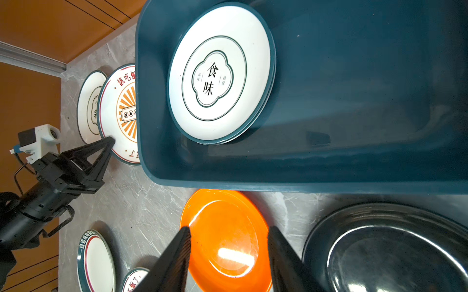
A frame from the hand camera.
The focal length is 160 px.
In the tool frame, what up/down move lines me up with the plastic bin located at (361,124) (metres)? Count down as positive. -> -0.027
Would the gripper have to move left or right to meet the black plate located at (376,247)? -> right
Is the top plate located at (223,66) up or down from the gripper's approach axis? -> up
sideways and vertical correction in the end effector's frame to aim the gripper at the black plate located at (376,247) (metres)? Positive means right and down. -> [0.143, 0.068]
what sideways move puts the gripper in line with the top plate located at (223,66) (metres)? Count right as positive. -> -0.004
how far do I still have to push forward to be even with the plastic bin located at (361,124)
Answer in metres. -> 0.094
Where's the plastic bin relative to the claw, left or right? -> right
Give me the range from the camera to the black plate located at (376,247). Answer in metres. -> 0.157
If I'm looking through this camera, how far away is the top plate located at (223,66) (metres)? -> 0.220
